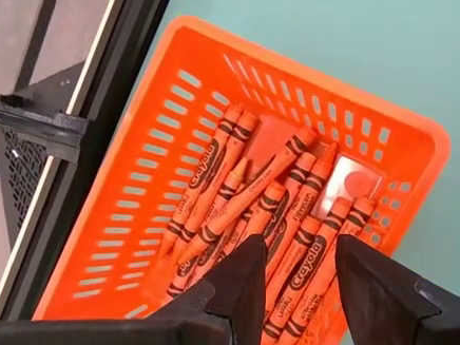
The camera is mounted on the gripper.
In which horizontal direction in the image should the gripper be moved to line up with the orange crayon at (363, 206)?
Right.
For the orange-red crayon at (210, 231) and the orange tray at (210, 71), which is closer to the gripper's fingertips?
The orange-red crayon.
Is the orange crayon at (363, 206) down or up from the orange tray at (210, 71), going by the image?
Down.
